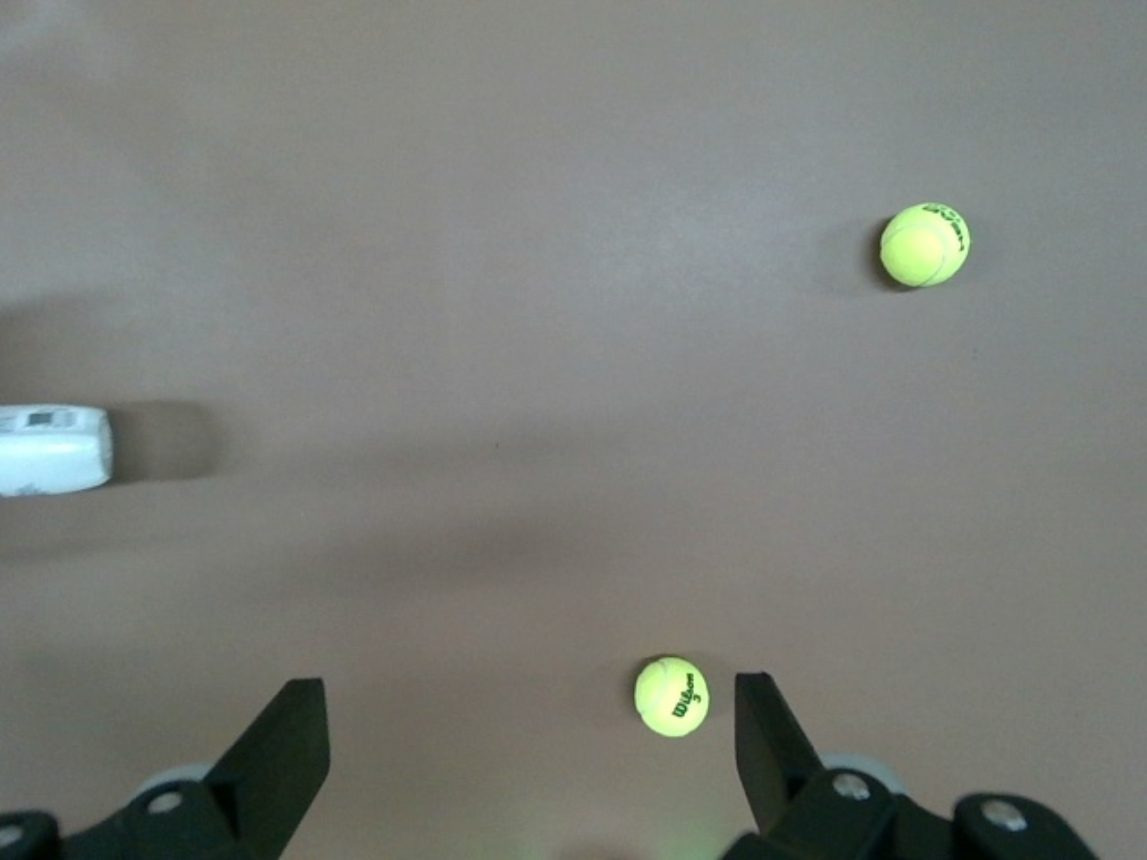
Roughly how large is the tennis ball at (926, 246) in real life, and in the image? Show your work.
Physical size: about 6.5 cm
Endpoints: (896, 216), (953, 273)
Apparent size = sqrt((953 - 896)^2 + (273 - 216)^2) = 81 px
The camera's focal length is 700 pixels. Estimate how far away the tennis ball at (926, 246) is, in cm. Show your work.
Depth = focal length * physical size / apparent size = 700 * 6.5 / 81 = 56.2 cm
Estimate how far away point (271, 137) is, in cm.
60.9
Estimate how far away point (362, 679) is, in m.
0.69
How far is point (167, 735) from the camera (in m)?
0.71
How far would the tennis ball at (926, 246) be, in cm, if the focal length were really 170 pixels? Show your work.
Depth = focal length * physical size / apparent size = 170 * 6.5 / 81 = 13.6 cm
